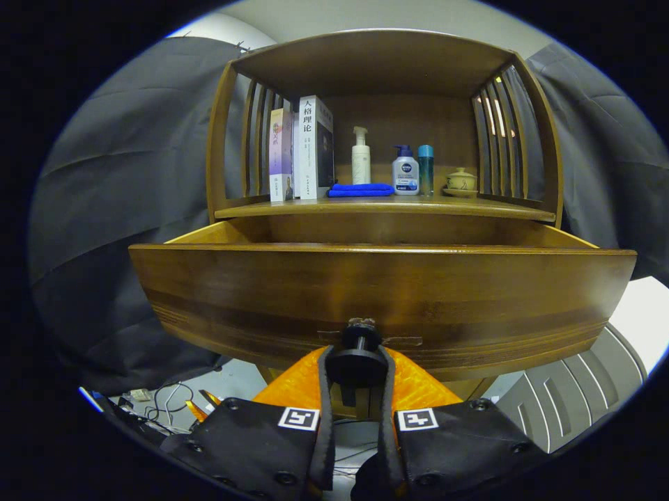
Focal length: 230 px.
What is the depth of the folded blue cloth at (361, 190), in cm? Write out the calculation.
Real size ≈ 13.5 cm
Endpoints: (328, 190), (394, 190)
Apparent size = 394 − 328 = 66 px
Distance from the camera = focal length × real size ÷ apparent size = 230 × 13.5 ÷ 66 = 47.0 cm
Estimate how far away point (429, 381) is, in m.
0.091
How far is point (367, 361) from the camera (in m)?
0.111
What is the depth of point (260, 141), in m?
0.403
